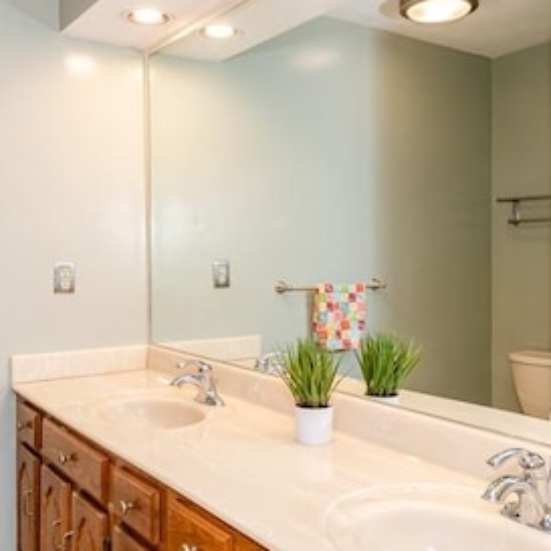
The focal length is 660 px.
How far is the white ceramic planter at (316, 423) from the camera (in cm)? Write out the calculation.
Edges: (314, 407), (314, 445)
Physical size ~ 9.5 cm
Size in pixels = 445 - 407 = 38 px
Distance from the camera = focal length * physical size / size in pixels = 660 * 9.5 / 38 = 165.0 cm
